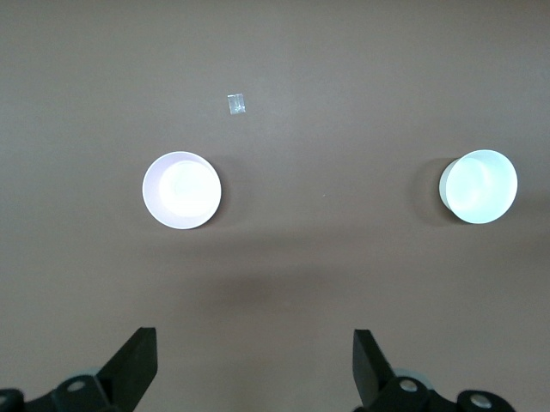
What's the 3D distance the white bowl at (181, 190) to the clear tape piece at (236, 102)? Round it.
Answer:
Around 17 cm.
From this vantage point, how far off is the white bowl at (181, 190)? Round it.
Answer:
The camera is 55 cm from the white bowl at (181, 190).
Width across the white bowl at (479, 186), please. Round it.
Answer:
Maybe 12 cm.
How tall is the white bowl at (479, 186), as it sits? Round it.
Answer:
It stands 4 cm high.
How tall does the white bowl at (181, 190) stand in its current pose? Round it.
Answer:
I'd say 3 cm.
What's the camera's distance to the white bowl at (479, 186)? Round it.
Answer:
Roughly 56 cm.
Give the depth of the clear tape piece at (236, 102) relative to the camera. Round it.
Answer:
It's roughly 54 cm from the lens.
